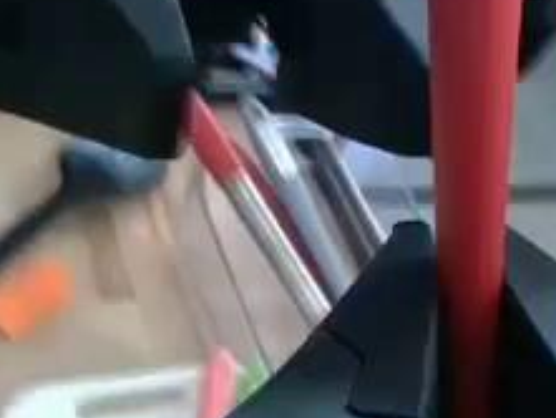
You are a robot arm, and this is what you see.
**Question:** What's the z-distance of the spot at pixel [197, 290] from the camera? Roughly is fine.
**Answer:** Relative to the camera, the spot at pixel [197, 290] sits at a depth of 24 inches.

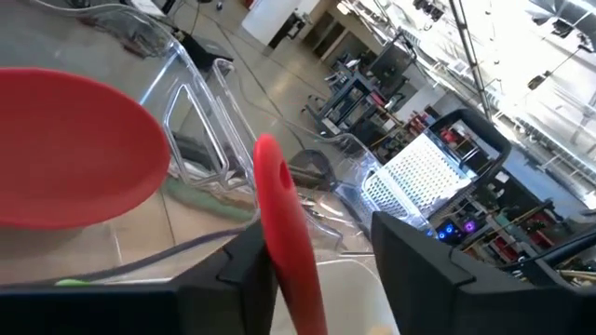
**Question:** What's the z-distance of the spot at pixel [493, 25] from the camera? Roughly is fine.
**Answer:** Relative to the camera, the spot at pixel [493, 25] sits at a depth of 152 inches.

